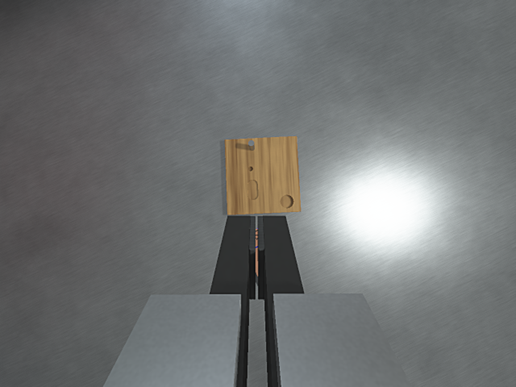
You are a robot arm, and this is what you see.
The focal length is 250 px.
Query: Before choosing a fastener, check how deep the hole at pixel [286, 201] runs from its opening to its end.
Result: 5 millimeters
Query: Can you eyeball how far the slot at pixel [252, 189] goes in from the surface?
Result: 3 millimeters
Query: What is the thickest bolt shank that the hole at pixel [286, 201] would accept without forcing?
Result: 18 millimeters
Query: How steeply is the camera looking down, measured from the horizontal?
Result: 86 degrees
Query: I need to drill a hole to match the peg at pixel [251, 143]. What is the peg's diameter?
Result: 8 millimeters
